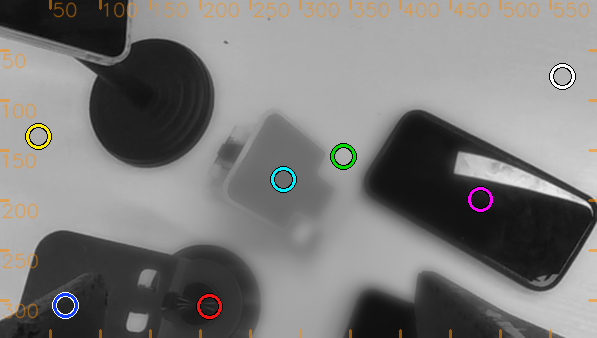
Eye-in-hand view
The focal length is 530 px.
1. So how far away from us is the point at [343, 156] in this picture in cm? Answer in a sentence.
The estimated depth of the point at [343, 156] from the camera is 41.9 cm.
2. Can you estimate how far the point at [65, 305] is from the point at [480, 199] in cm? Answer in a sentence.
The 3D distance between the point at [480, 199] and the point at [65, 305] comes to 32.5 cm.
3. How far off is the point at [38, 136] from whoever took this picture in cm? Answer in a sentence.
The distance between the lens and the point at [38, 136] is 47.7 cm.
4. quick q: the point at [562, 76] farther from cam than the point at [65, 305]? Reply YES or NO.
YES
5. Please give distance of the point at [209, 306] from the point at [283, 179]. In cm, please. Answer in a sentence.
The point at [209, 306] and the point at [283, 179] are 12.5 cm apart.
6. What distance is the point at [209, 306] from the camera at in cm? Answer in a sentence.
The distance between the camera and the point at [209, 306] comes out to 39.7 cm.
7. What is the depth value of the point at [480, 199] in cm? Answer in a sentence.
The z-distance from the camera to the point at [480, 199] is 38.3 cm.
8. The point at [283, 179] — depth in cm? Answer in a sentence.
Along the camera's viewing axis, the point at [283, 179] is 34.8 cm out.
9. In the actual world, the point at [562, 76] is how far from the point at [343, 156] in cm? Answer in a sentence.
Measured in 3D, the distance from the point at [562, 76] to the point at [343, 156] is 16.7 cm.
